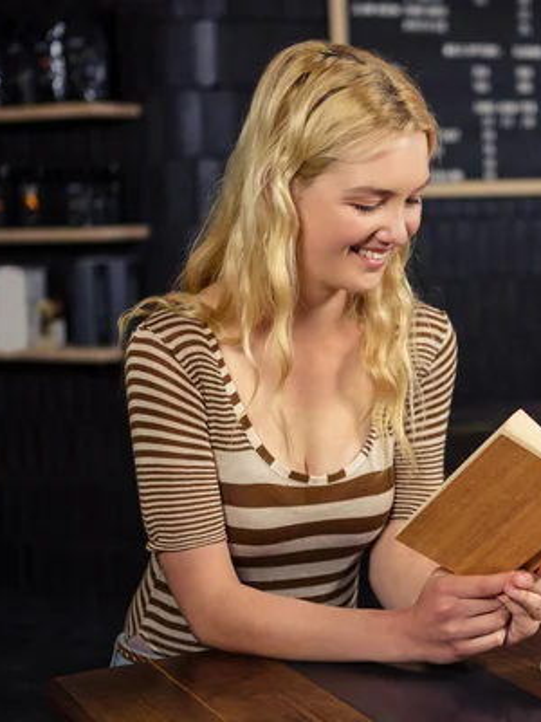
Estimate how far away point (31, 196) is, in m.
5.336
